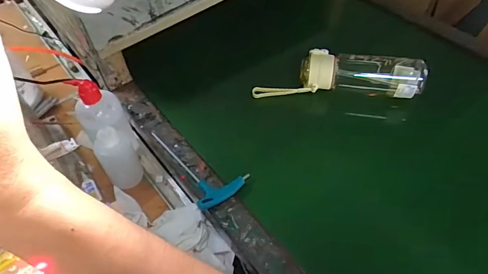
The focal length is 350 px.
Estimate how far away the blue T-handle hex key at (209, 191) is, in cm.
60.7
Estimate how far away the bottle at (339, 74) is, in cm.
68.8
